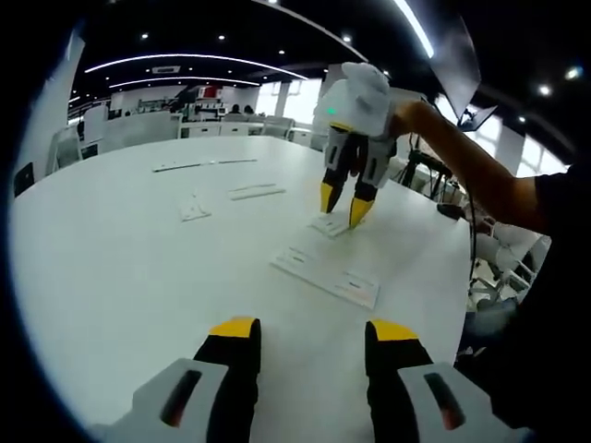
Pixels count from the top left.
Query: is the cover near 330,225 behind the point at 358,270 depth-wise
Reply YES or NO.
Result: YES
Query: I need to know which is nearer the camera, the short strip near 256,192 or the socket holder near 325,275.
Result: That's the socket holder.
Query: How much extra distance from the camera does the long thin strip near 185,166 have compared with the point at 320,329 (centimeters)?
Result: I'd say 25.8 cm.
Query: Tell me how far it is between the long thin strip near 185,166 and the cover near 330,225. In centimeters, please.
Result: Roughly 37.8 cm.
